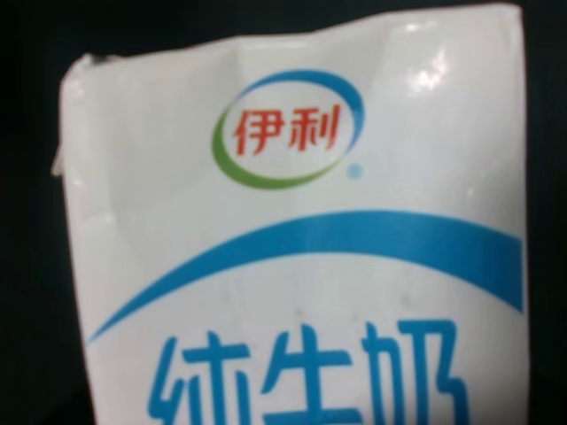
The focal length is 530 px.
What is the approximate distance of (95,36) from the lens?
5.29 inches

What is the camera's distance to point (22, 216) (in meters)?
0.143

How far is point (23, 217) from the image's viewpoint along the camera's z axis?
0.143m

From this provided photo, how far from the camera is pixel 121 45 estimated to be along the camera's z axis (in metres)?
0.135

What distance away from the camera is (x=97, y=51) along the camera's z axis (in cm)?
13.5

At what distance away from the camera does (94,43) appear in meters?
0.135
